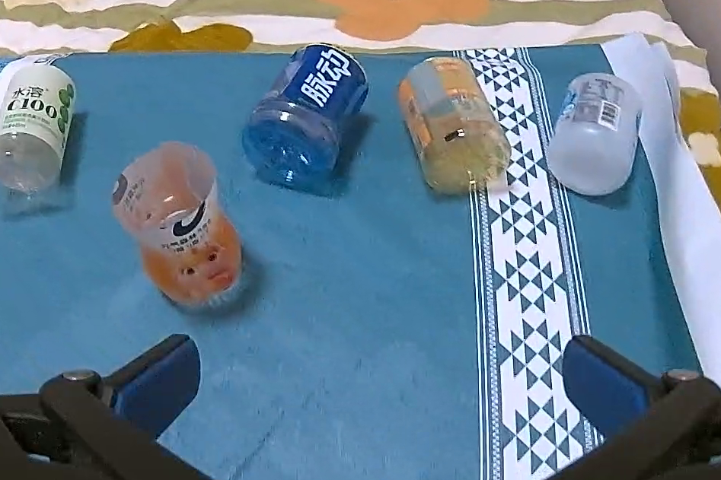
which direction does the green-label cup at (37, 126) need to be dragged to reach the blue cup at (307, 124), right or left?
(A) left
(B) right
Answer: B
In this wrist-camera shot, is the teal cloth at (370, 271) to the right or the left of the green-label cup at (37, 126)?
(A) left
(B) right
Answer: B
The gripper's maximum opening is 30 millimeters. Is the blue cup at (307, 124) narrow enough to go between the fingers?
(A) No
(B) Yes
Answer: A
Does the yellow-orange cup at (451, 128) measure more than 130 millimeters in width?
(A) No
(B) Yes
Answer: A
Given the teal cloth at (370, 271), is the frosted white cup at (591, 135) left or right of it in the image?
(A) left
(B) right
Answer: B
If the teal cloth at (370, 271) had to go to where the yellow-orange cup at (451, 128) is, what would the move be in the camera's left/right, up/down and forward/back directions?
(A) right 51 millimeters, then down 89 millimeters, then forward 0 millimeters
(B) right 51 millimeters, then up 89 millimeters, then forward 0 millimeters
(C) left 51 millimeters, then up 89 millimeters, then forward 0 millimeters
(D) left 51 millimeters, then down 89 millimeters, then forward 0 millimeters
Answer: B
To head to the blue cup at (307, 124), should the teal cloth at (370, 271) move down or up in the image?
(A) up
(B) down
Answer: A
